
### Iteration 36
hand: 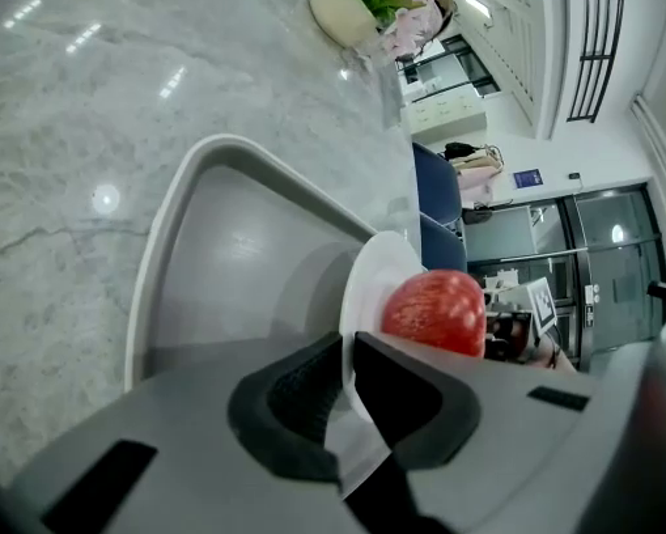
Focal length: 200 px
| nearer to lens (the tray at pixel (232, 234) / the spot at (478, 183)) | tray at pixel (232, 234) |
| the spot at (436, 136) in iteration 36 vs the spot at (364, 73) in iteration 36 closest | spot at (364, 73) in iteration 36 |
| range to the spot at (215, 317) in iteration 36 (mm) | 100 |

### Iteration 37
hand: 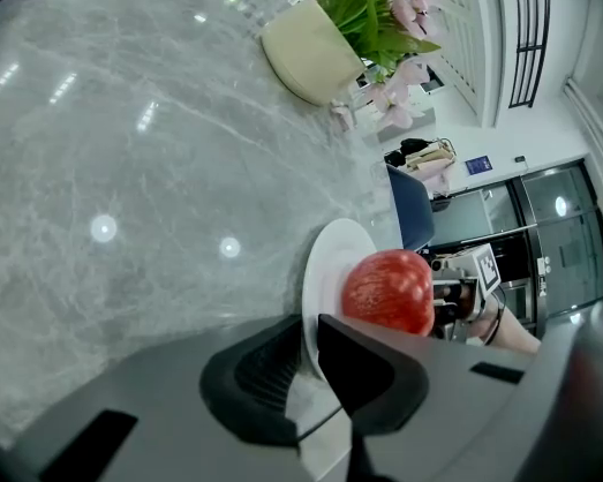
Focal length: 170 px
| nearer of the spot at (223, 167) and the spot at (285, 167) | spot at (223, 167) |
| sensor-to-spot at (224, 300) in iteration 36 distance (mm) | 104 |
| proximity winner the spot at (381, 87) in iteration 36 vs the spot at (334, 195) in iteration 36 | spot at (334, 195) in iteration 36 |
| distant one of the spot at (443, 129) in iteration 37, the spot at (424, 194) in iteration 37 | spot at (443, 129) in iteration 37 |
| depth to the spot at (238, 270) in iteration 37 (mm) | 92 |
